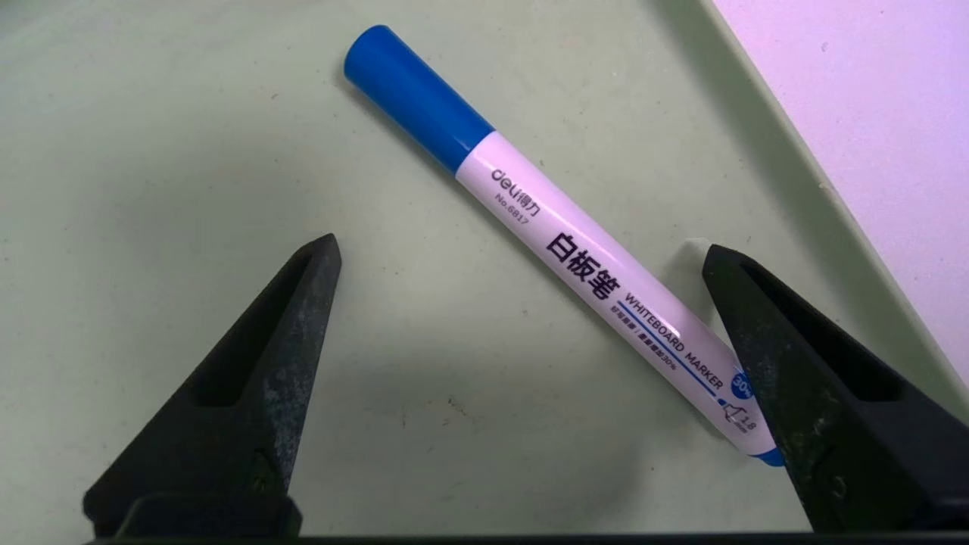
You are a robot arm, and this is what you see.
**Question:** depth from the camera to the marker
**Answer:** about 11.4 centimetres

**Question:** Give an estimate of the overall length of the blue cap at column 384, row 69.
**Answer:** about 3.7 centimetres

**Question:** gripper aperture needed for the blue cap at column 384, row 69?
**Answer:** about 1.5 centimetres

